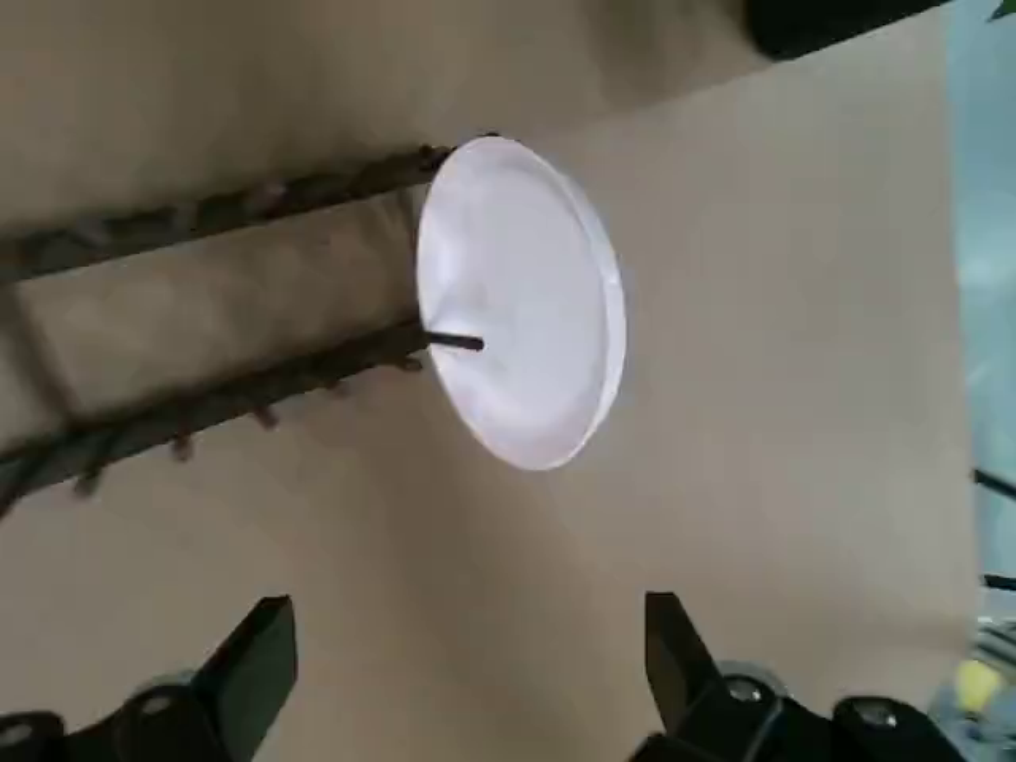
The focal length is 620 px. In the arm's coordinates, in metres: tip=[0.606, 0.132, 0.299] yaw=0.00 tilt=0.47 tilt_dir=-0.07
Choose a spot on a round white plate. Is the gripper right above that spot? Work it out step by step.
Round white plate: pixel (521, 300)
Going straight down, the gripper lands at: (301, 410)
Error right in the image ≈ 0.104 m
Error up in the image ≈ 0.072 m
Image right, in the arm's axes = (cos(yaw), sin(yaw)) = (cos(0.00), sin(0.00)) = (1.000, 0.000)
Image up, in the arm's axes = (-sin(yaw), cos(yaw)) = (0.000, 1.000)
Move = error right × image right + error up × image up = 0.104 × (1.000, 0.000) + 0.072 × (0.000, 1.000) = (0.104, 0.072) m
Goal = tip + move = (0.606, 0.132) + (0.104, 0.072) = (0.710, 0.204) m
Length of the move = √(0.104² + 0.072²) = 0.126 m
Lined up (within 0.02 m)? 0.126 ≥ 0.02, so no
